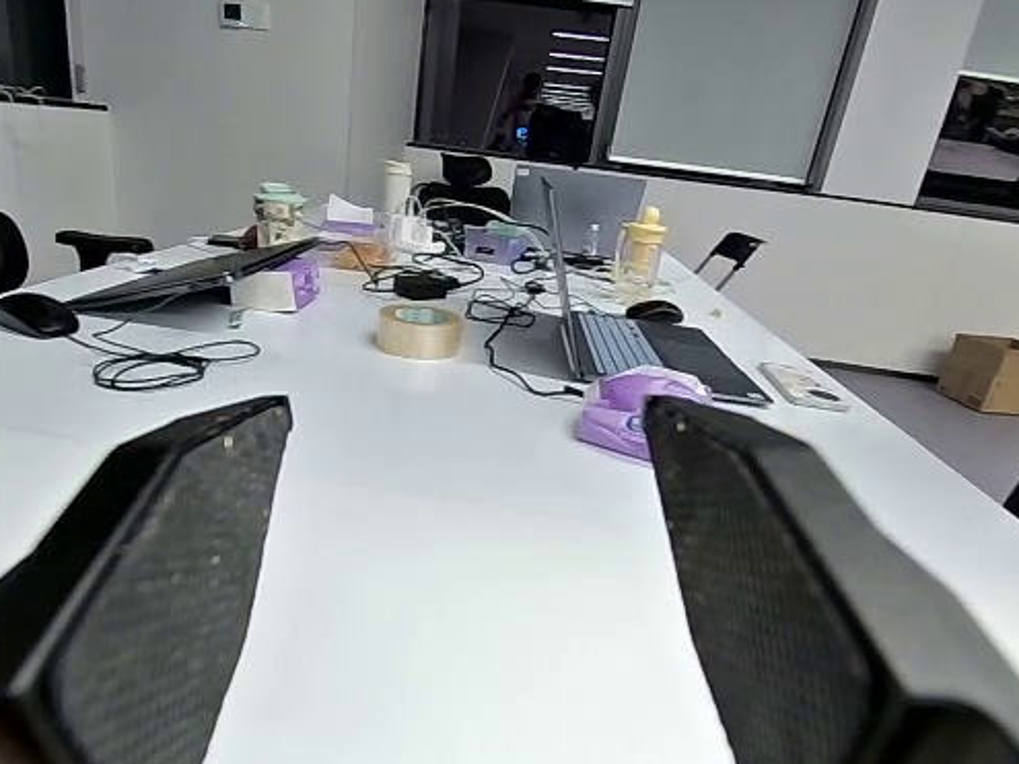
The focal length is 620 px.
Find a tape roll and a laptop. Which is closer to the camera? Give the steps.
Tape roll: at (410, 330), depth: about 76.6 cm
Laptop: at (604, 342), depth: about 88.4 cm
Compare the depths: 76.6 < 88.4
Closer to the camera: tape roll
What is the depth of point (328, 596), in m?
0.368
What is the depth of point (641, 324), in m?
1.015
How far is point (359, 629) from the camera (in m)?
0.348
